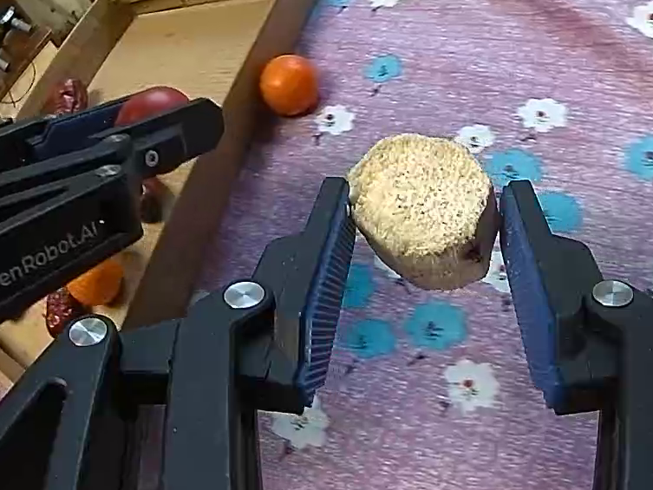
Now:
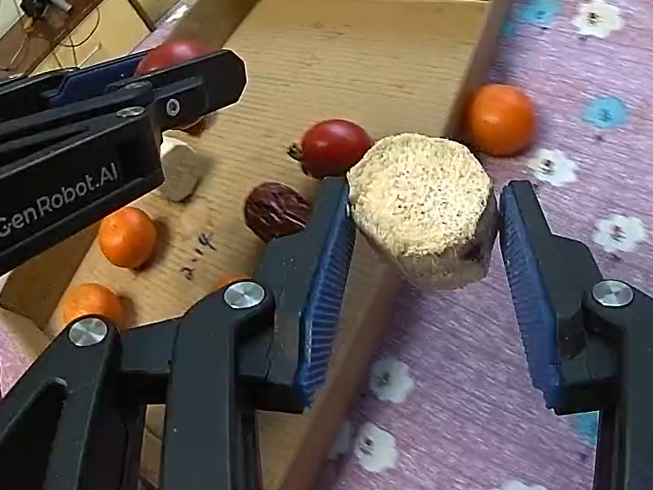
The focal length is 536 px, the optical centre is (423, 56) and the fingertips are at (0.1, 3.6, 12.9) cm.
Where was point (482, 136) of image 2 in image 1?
[271, 100]
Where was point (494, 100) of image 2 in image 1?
[279, 67]
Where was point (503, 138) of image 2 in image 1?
[289, 99]
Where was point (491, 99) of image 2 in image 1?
[276, 67]
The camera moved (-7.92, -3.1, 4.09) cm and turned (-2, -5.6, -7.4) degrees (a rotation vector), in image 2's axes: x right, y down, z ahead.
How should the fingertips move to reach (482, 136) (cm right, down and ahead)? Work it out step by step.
Same point in image 1: (271, 100)
Lens distortion: small
Corrected for the turn = (271, 100) rotated by (2, 5.6, 7.4) degrees = (323, 64)
Parallax in x = 323 - 482 = -159 px
Pixels from centre = 323 - 423 = -100 px
Depth = (focal length × move right - pixels from centre × move ahead) / parallax = (536 × (-7.92) - (-100) × 4.09) / (-159) = (-4245.12 - (-409)) / (-159) = -3836.12 / (-159) = 24.1 cm
Right of the camera = (x - centre x) × depth / focal length = (482 - 423) × 24.1 / 536 = 2.7 cm
Down from the camera = (y - centre y) × depth / focal length = (136 - 56) × 24.1 / 536 = 3.6 cm
From the fingertips = (right, down, depth) - fingertips = (2.7, 3.6, 24.1) - (0.1, 3.6, 12.9) = (2.6, 0.0, 11.2) cm
Is that point where the fingertips would close? no
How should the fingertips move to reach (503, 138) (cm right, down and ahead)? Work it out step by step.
Same point in image 1: (289, 99)
Lens distortion: small
Corrected for the turn = (289, 99) rotated by (2, 5.6, 7.4) degrees = (340, 66)
Parallax in x = 340 - 503 = -163 px
Pixels from centre = 340 - 423 = -83 px
Depth = (focal length × move right - pixels from centre × move ahead) / parallax = (536 × (-7.92) - (-83) × 4.09) / (-163) = (-4245.12 - (-339.47)) / (-163) = -3905.65 / (-163) = 24.0 cm
Right of the camera = (x - centre x) × depth / focal length = (503 - 423) × 24.0 / 536 = 3.6 cm
Down from the camera = (y - centre y) × depth / focal length = (138 - 56) × 24.0 / 536 = 3.7 cm
From the fingertips = (right, down, depth) - fingertips = (3.6, 3.7, 24.0) - (0.1, 3.6, 12.9) = (3.5, 0.1, 11.1) cm
Is that point where the fingertips would close? no
